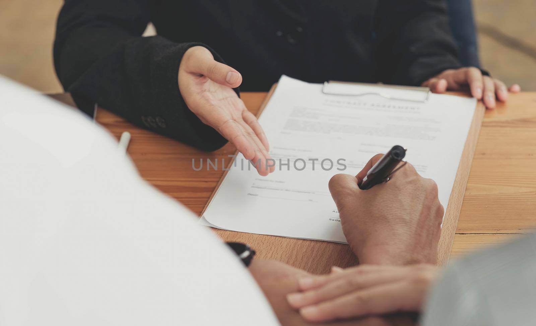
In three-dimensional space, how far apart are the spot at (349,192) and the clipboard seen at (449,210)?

~9.3 centimeters

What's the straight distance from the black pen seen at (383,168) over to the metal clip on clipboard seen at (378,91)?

Just about 22.0 centimeters.

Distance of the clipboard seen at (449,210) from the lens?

Maybe 59.1 centimeters.

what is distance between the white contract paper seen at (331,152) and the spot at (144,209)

Best guess: 30.7 centimeters.

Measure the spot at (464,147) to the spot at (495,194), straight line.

Best guess: 6.7 centimeters.

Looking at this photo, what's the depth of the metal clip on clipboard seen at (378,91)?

The camera is 75.6 centimeters from the metal clip on clipboard seen at (378,91).

